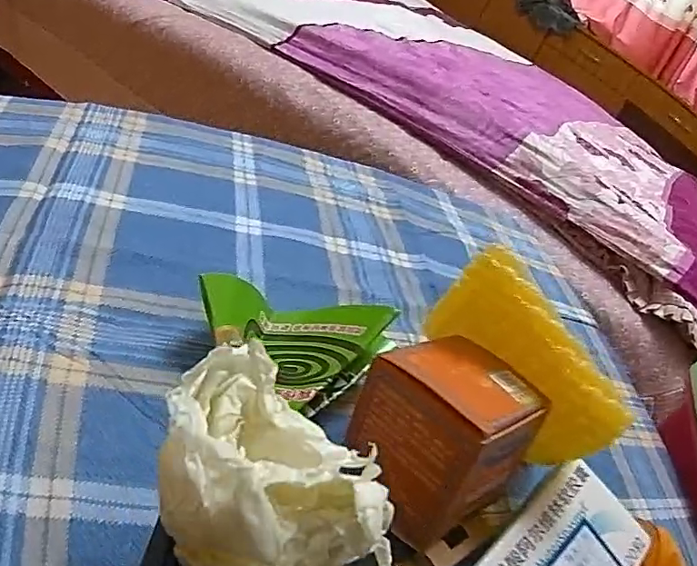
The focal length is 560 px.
pixel column 350, row 77 z distance from camera	857 mm.
pixel column 561, row 14 z distance from camera	2642 mm.
pixel column 347, row 20 z distance from camera	1173 mm.
pixel column 496, row 320 z distance from camera	178 mm.
pixel column 77, row 200 z distance from camera	233 mm.
pixel column 55, row 117 z distance from camera	283 mm.
real distance pixel column 496, row 320 to pixel column 561, row 14	3099 mm.
